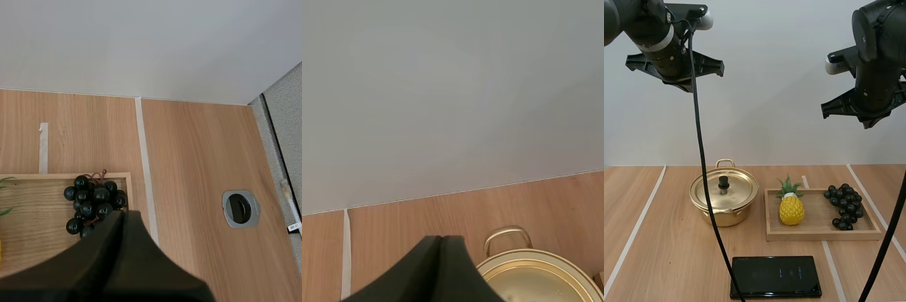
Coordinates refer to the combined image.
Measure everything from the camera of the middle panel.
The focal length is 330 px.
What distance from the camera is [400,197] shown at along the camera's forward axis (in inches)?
18.94

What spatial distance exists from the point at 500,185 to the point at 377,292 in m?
0.424

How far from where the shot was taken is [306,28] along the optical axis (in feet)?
0.802

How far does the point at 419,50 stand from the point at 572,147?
0.247 metres

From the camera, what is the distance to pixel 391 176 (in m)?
0.429

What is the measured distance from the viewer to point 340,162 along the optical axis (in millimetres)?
392

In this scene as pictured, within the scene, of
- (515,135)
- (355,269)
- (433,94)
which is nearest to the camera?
(433,94)

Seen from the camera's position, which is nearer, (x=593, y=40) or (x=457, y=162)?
(x=593, y=40)

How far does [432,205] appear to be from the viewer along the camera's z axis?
482 millimetres

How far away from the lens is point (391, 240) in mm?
459

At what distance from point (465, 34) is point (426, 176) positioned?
0.728ft

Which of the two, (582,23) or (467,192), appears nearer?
(582,23)

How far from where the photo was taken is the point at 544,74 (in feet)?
0.996

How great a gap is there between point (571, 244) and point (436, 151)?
221 millimetres

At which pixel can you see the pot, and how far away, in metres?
(562, 298), 0.327 metres

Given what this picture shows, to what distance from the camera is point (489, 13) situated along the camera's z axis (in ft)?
0.809

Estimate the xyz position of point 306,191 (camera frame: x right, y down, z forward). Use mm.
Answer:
(-189, 53, 439)

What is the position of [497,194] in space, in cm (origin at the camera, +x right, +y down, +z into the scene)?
(6.6, 6.5, 48.1)
